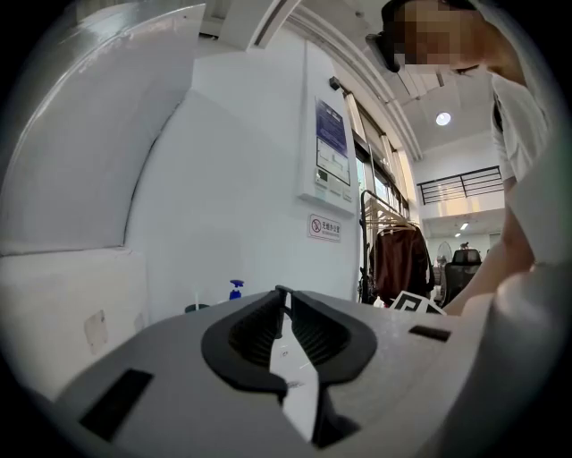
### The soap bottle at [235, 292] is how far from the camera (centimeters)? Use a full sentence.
The camera is separated from the soap bottle at [235, 292] by 33.2 cm.

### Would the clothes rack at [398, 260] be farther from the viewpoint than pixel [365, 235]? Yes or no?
yes

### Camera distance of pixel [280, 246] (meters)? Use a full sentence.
Relative to the camera, pixel [280, 246] sits at a depth of 0.541 m.

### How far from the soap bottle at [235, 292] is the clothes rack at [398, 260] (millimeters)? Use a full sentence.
Going straight from the clothes rack at [398, 260] to the soap bottle at [235, 292] covers 1411 mm.

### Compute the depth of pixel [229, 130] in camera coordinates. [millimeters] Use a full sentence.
Pixel [229, 130] is at a depth of 463 mm.

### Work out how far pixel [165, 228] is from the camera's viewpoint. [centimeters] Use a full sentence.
The estimated depth of pixel [165, 228] from the camera is 33.4 cm.

